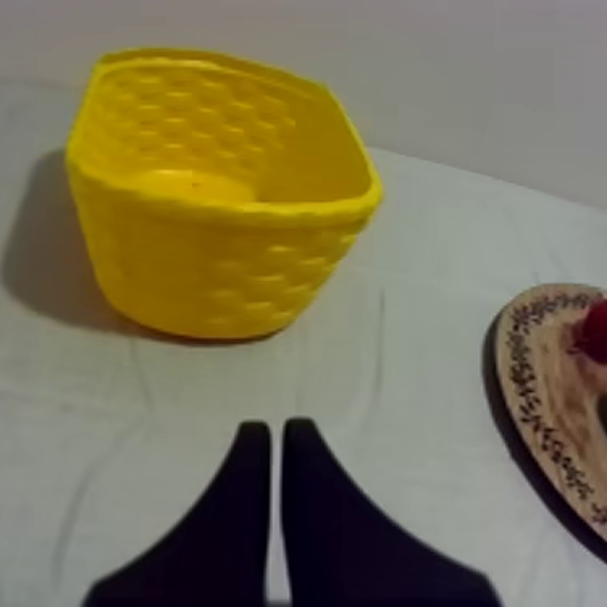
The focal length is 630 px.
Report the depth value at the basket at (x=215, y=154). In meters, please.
0.533 meters, roughly.
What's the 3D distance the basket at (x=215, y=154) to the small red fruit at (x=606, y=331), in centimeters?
The distance is about 37.0 centimeters.
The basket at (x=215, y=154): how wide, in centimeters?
Best guess: 17.1 centimeters.
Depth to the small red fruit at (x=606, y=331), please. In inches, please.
18.6 inches or so.
